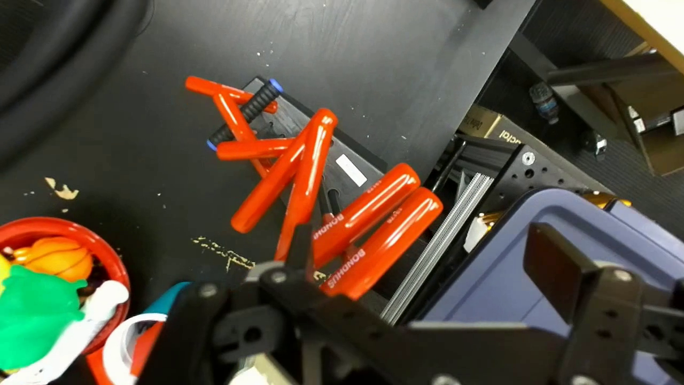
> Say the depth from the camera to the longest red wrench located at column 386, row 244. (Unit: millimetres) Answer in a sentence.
Seen from the camera, the longest red wrench located at column 386, row 244 lies at a depth of 211 millimetres.
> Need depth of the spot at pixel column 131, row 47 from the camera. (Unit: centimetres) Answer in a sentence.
Seen from the camera, the spot at pixel column 131, row 47 lies at a depth of 46.1 centimetres.
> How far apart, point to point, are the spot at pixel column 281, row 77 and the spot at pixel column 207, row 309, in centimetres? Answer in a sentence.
The straight-line distance between the spot at pixel column 281, row 77 and the spot at pixel column 207, row 309 is 42.4 centimetres.
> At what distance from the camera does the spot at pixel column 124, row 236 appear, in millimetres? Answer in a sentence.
The depth of the spot at pixel column 124, row 236 is 509 millimetres.
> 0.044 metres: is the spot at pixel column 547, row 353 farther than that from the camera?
Yes
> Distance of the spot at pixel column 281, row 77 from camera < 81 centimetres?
Yes
